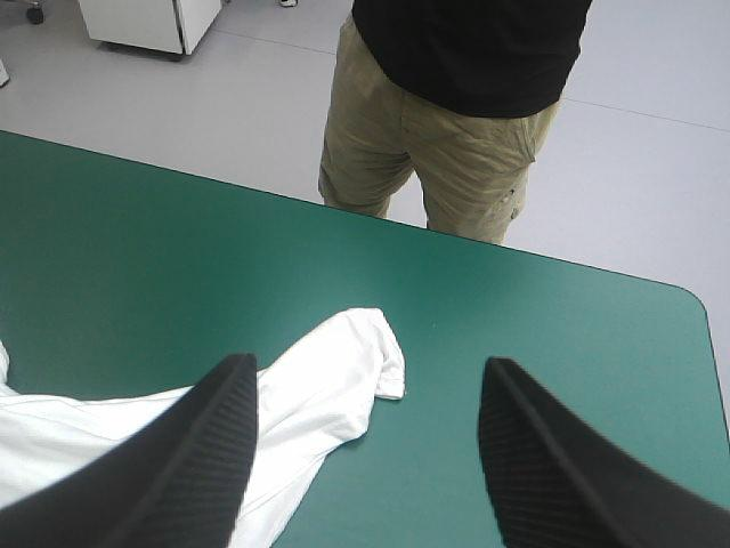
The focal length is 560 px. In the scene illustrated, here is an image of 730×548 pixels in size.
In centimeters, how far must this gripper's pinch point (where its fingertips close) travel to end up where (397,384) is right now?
45.5

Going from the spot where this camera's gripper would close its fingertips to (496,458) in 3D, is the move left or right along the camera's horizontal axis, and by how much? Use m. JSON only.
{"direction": "right", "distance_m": 0.024}

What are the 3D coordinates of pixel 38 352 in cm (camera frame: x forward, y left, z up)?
(56.4, 32.2, -10.4)

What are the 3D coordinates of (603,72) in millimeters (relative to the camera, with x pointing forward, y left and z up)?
(2378, -1006, 732)

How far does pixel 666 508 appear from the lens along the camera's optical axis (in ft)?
0.224

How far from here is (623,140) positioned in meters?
2.052

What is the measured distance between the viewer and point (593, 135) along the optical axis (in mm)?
2065

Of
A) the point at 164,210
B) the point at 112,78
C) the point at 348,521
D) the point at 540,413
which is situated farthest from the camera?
the point at 112,78

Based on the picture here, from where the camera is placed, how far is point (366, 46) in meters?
0.773

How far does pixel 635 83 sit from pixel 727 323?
3.910ft

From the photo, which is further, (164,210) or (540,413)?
(164,210)

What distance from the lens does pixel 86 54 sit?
2.342 metres

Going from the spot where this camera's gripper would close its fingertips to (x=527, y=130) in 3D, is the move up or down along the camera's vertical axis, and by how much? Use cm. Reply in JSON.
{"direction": "up", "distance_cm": 18.7}

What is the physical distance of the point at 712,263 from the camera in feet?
5.537

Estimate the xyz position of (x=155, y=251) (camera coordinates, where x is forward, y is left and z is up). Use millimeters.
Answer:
(662, 243, -5)

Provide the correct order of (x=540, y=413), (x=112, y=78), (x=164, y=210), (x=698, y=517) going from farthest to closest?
1. (x=112, y=78)
2. (x=164, y=210)
3. (x=540, y=413)
4. (x=698, y=517)

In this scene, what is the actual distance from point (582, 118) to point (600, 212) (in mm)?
513

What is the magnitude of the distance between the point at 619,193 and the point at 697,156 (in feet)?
1.348

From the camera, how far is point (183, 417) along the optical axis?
91 mm

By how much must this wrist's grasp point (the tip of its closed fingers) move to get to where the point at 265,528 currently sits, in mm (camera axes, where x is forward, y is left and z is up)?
(349, 83, -200)

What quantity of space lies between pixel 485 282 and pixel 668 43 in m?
2.485

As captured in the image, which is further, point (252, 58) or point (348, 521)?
point (252, 58)

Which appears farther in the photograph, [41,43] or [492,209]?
[41,43]

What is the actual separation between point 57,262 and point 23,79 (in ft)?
6.400

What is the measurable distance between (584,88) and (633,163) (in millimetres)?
473

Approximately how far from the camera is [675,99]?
89.54 inches

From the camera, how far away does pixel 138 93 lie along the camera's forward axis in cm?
218.5
